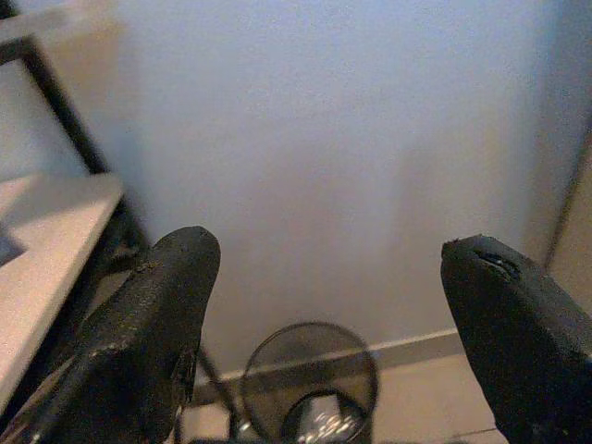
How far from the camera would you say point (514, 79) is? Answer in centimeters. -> 55
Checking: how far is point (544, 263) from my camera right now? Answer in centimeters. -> 76
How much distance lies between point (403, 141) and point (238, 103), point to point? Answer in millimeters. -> 263
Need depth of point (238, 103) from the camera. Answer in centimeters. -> 54
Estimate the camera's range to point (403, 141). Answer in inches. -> 24
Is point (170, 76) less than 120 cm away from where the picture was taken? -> Yes
